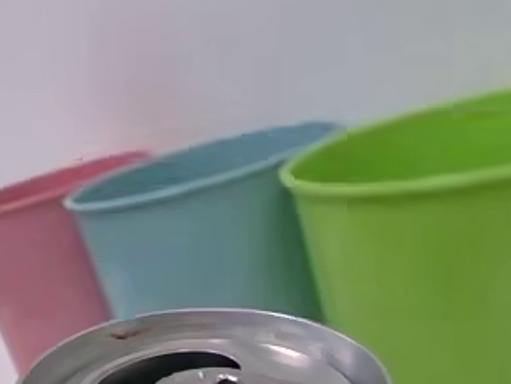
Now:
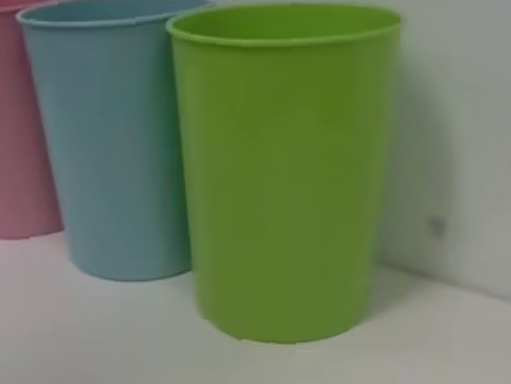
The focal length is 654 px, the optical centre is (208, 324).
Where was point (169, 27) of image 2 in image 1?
[287, 177]
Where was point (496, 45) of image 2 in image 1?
out of view
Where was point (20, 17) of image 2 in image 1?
[70, 202]
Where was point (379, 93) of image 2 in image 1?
out of view
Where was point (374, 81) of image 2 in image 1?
out of view
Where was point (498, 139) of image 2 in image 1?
out of view
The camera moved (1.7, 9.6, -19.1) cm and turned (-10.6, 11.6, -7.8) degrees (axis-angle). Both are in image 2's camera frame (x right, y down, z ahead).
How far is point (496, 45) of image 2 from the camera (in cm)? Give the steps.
Same point in image 1: out of view, so can't triangulate
Estimated depth ≈ 46.0 cm
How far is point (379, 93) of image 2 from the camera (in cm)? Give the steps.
Same point in image 1: out of view, so can't triangulate
Estimated depth ≈ 42.0 cm
